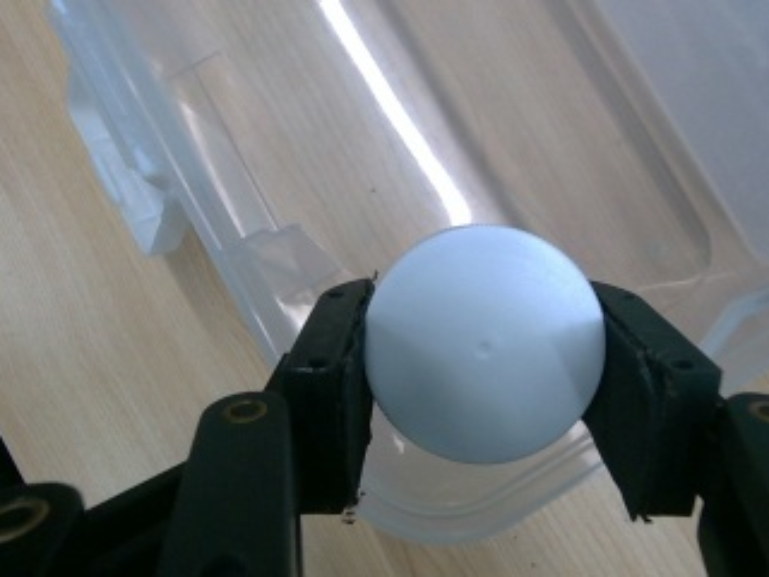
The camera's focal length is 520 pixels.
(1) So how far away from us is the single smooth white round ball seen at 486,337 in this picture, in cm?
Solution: 8.5 centimeters
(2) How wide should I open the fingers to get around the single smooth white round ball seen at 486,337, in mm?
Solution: 40 millimeters
